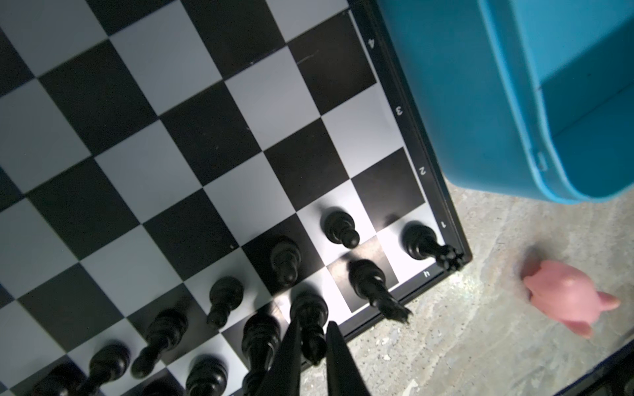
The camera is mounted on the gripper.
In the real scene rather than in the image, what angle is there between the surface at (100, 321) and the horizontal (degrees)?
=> 1°
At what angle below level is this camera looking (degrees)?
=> 77°
